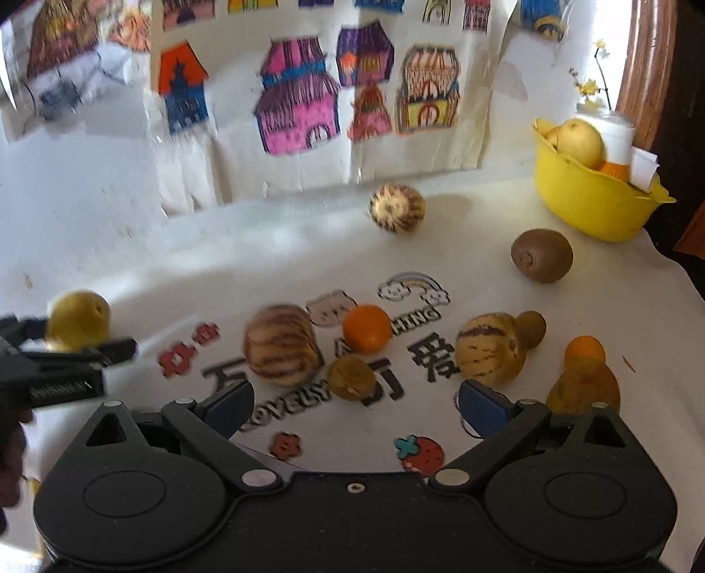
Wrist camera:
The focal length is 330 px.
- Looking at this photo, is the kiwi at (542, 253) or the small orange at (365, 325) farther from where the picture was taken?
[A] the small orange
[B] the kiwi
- B
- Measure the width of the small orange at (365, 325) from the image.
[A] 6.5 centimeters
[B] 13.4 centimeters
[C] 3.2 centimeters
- C
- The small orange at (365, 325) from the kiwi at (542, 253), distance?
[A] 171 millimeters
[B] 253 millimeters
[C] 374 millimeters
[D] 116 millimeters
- A
